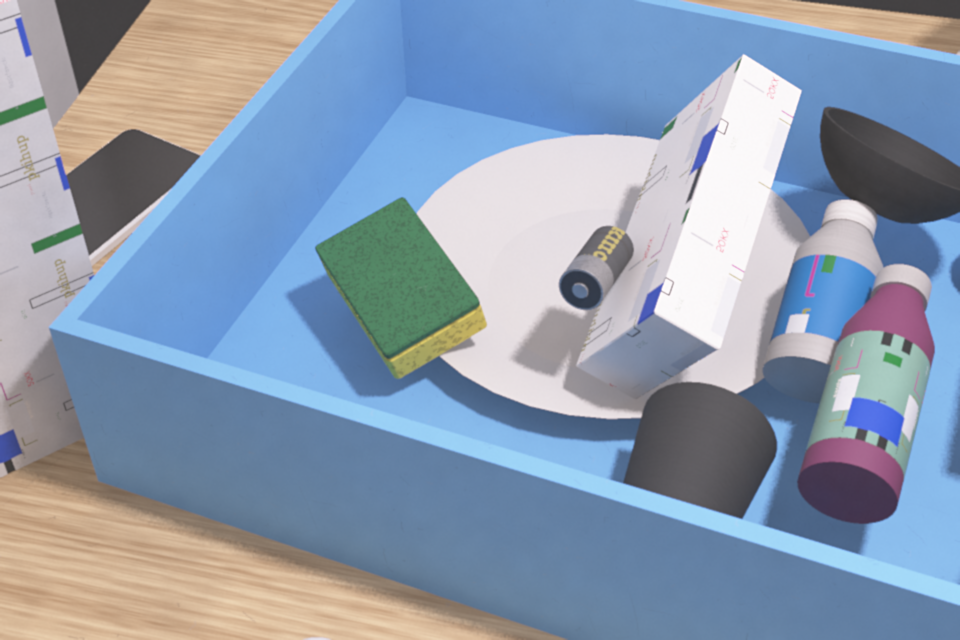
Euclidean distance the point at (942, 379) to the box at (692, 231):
19.7 cm
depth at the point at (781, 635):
64.8 cm
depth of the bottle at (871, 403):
70.1 cm
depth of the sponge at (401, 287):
82.3 cm
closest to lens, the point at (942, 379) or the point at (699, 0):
The point at (942, 379)
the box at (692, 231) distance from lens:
75.3 cm
